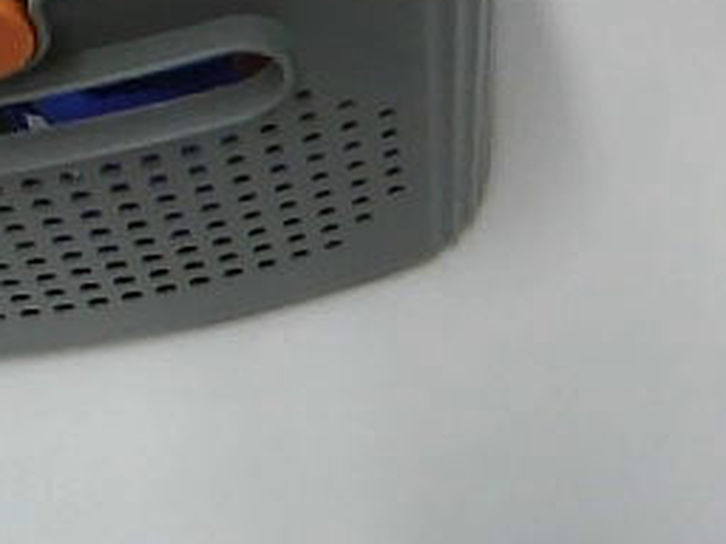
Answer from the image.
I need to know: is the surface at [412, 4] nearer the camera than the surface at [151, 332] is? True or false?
true

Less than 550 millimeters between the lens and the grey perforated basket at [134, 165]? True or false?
true

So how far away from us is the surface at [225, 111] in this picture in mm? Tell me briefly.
The scene depth at the surface at [225, 111] is 331 millimeters.

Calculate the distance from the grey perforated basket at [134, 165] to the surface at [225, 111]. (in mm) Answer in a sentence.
The distance separating the grey perforated basket at [134, 165] and the surface at [225, 111] is roughly 33 millimeters.

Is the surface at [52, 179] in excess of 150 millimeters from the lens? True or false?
true

